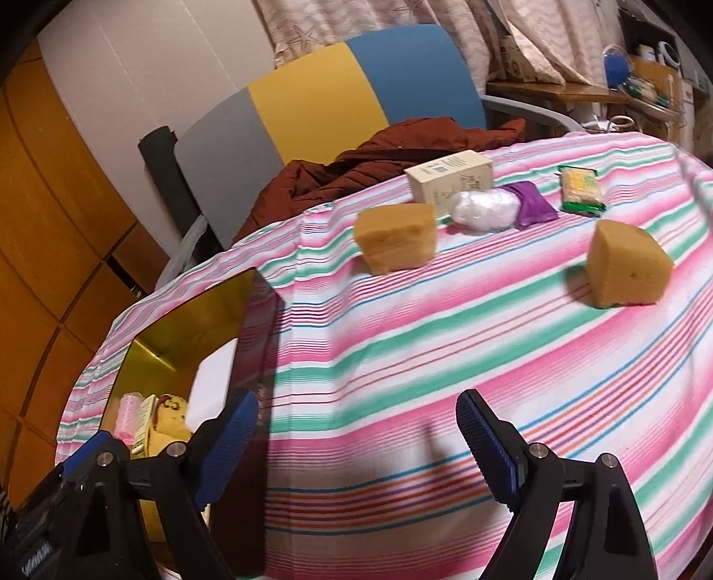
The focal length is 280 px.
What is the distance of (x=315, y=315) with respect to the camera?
0.272m

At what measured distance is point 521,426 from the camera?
12.8 cm

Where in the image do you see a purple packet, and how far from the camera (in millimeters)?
(533, 204), 237 millimeters

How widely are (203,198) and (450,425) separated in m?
1.084

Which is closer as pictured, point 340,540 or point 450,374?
point 340,540

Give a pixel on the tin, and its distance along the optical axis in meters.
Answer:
[185,322], 0.317 meters

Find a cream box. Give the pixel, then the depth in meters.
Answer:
[448, 181], 0.279 meters

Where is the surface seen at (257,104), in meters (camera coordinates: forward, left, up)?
(0.768, 0.332, 0.643)

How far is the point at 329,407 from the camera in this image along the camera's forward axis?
0.646 ft

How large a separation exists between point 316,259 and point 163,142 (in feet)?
3.570

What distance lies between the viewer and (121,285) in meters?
0.915

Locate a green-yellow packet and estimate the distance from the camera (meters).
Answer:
(582, 189), 0.231 meters

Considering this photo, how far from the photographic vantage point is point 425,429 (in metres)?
0.152

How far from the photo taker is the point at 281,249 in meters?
0.389

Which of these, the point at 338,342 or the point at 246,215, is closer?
the point at 338,342

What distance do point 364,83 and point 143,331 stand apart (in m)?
0.919

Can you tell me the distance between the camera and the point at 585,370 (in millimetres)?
131

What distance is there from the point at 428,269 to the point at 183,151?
1.065 m

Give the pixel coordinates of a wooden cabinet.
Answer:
(48, 222)

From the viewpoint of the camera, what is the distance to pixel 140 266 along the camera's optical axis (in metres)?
1.053

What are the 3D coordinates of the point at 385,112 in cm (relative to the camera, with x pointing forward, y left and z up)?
(79.9, -9.5, 59.2)

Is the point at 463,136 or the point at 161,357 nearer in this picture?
the point at 161,357
